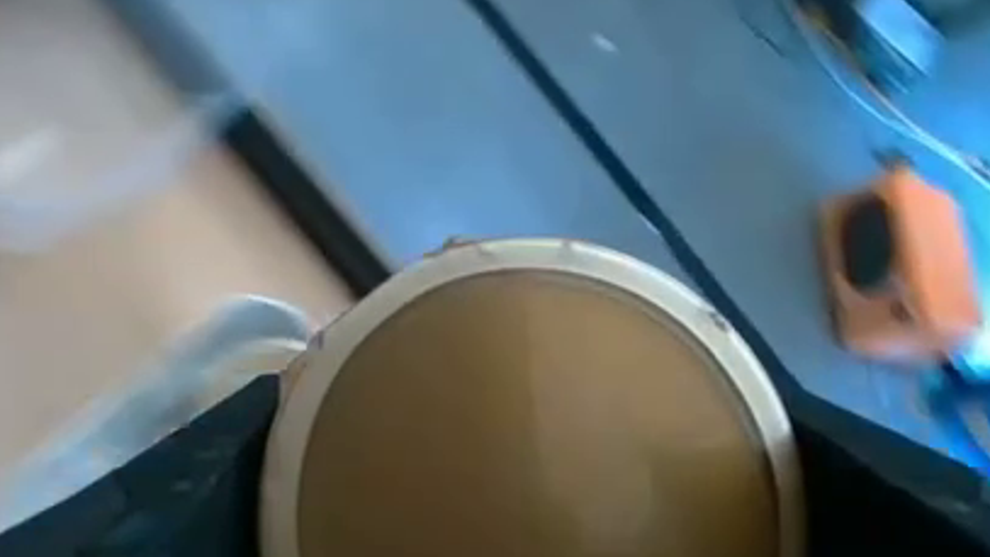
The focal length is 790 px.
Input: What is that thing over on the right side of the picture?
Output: An orange boxy object with a dark oval
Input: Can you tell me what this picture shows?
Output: A round, brown-topped object with a pale rim sits between dark gripper fingers above a blue-grey surface, with an orange boxy object off to the right and something clear and plastic-looking on the left.
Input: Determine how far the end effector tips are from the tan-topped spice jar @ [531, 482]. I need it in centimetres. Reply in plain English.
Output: About 2.6 centimetres straight-line.
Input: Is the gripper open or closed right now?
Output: It looks closed around a round object.
